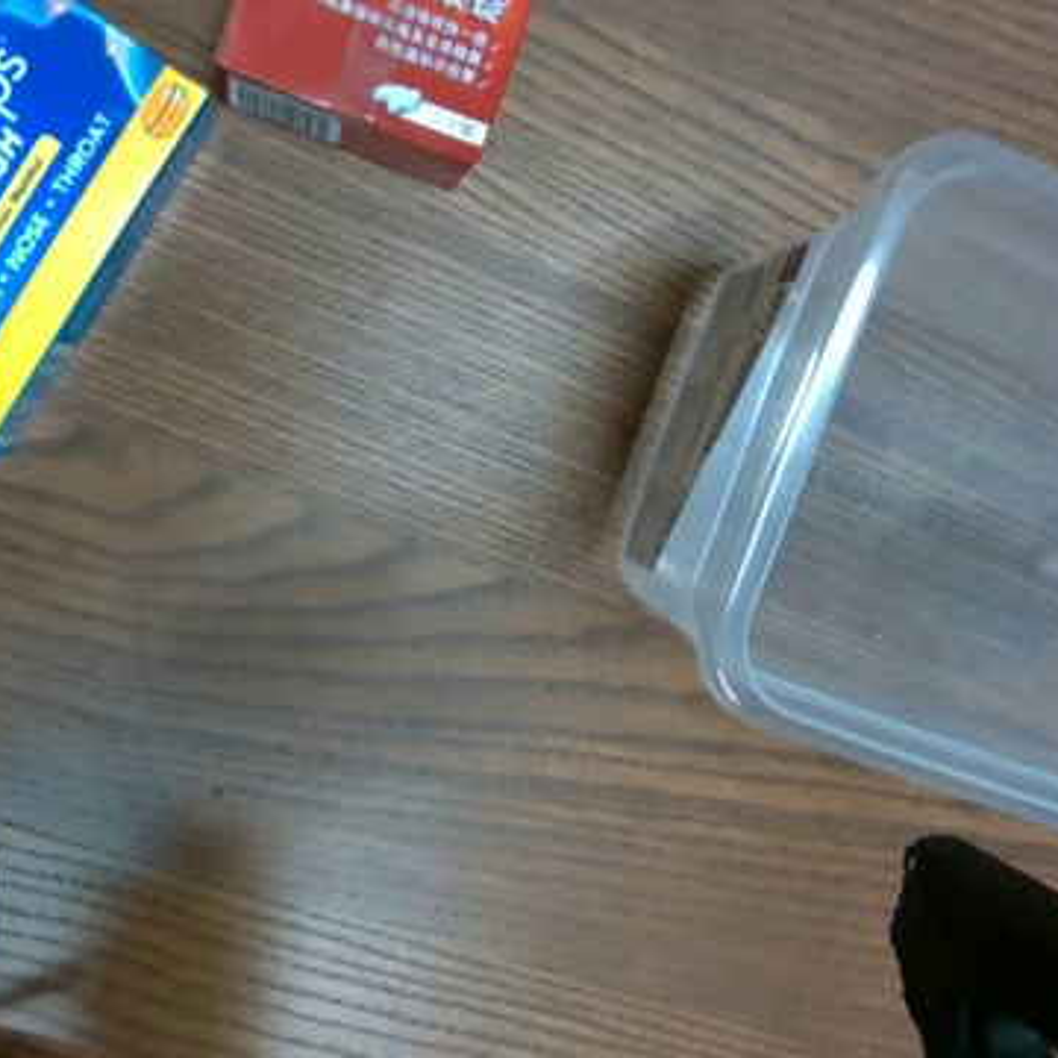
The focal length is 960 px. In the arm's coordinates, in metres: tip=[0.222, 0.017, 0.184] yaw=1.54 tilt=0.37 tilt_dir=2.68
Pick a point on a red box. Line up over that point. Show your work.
Red box: pixel (380, 74)
Where the gripper would land: (331, 564)
Error right in the picture ≈ 0.011 m
Error up in the picture ≈ 0.131 m
Picture right, in the arm's axes = (cos(yaw), sin(yaw)) = (cos(1.54), sin(1.54)) = (0.031, 1.000)
Picture up, in the arm's axes = (-sin(yaw), cos(yaw)) = (-1.000, 0.031)
Move = error right × picture right + error up × picture up = 0.011 × (0.031, 1.000) + 0.131 × (-1.000, 0.031) = (-0.131, 0.015) m
New position = tip + move = (0.222, 0.017) + (-0.131, 0.015) = (0.091, 0.032) m
Length of the move = √((-0.131)² + 0.015²) = 0.132 m
Already lined up (within 0.02 m)? 0.132 ≥ 0.02, so no
